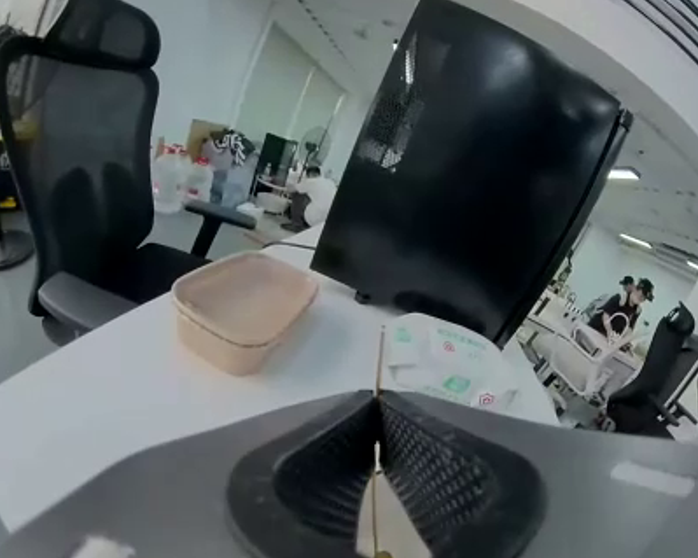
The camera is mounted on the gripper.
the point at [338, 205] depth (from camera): 15.3 in
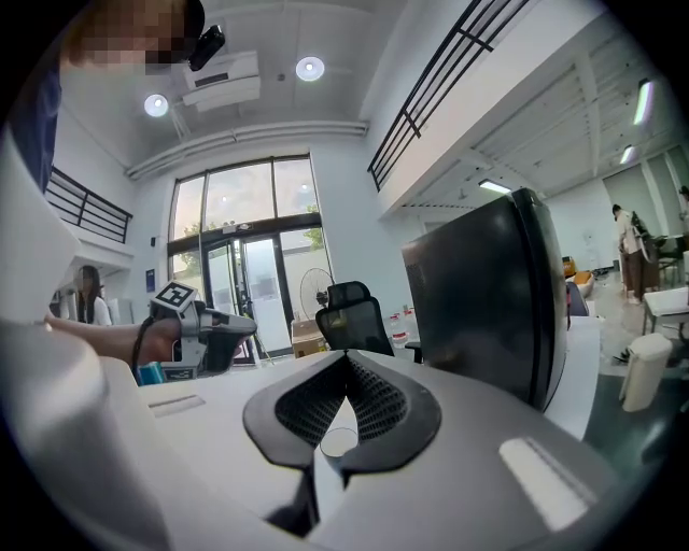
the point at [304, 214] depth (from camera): 126.6 in
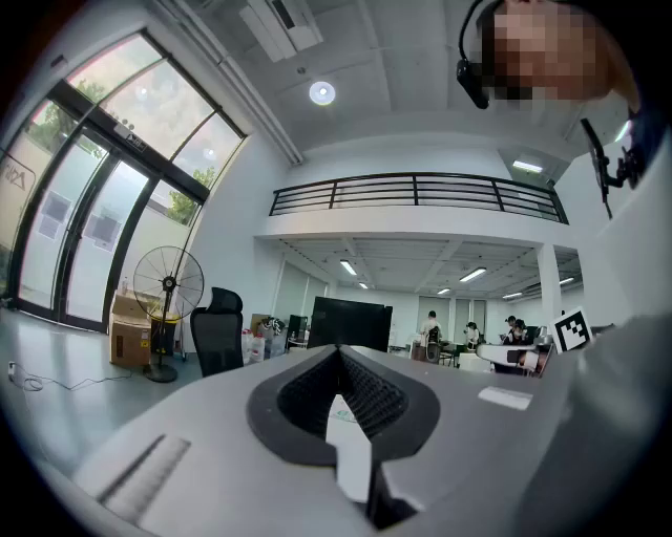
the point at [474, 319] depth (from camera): 173.0 in
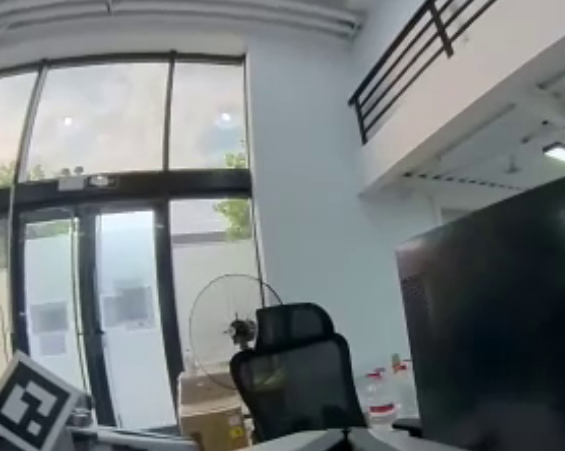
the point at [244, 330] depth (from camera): 80.5 in
